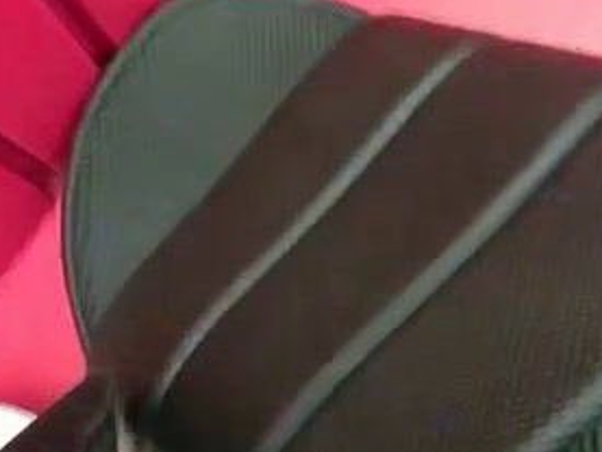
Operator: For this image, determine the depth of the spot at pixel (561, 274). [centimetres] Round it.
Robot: 9 cm
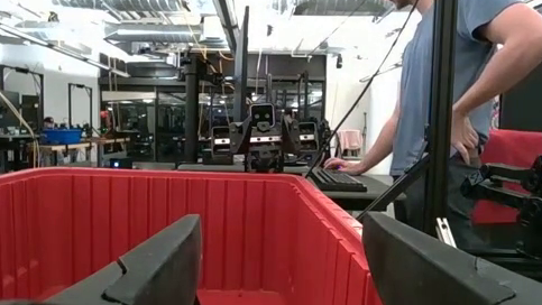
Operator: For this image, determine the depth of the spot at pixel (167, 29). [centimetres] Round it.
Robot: 637 cm
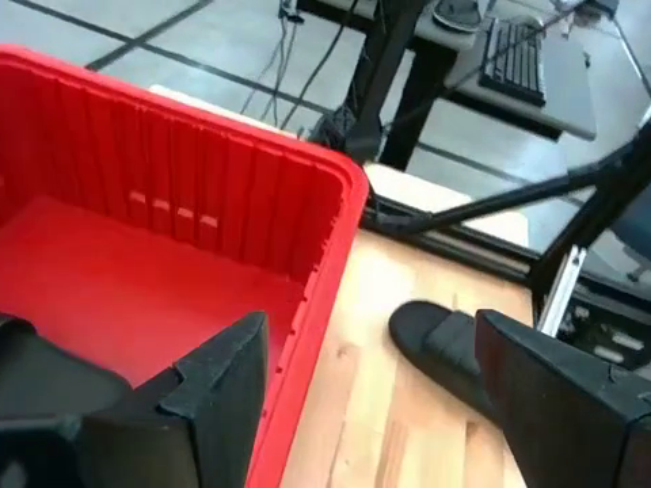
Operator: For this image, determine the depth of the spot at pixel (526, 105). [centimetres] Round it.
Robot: 105 cm
